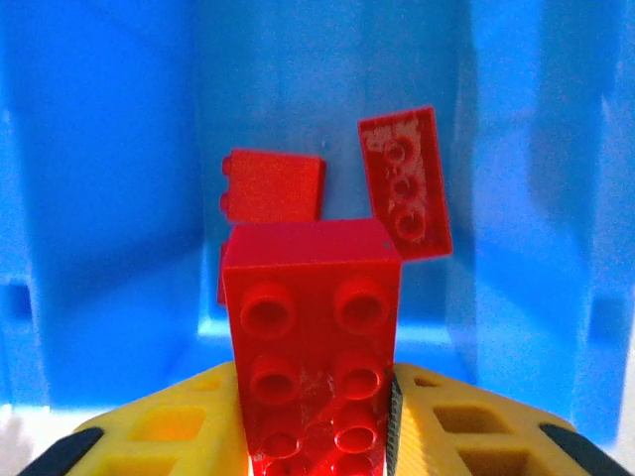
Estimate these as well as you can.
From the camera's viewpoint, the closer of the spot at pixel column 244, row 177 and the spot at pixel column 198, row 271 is the spot at pixel column 244, row 177.
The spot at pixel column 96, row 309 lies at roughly 4.8 inches from the camera.
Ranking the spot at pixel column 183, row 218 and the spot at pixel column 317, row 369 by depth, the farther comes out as the spot at pixel column 183, row 218.
